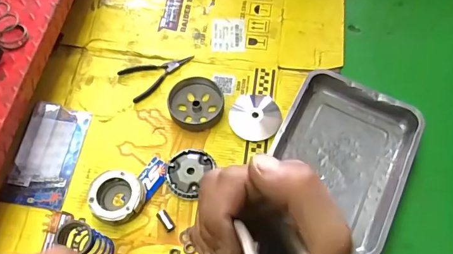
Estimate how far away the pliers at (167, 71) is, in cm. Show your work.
Opposite edges: (117, 73), (193, 56)
Actual size across the view: about 17.6 cm
Size in the image = sqrt((193 - 117)^2 + (73 - 56)^2) = 78 px
Focal length: about 390 px
Distance from the camera = focal length * actual size / size in the image = 390 * 17.6 / 78 = 88.0 cm
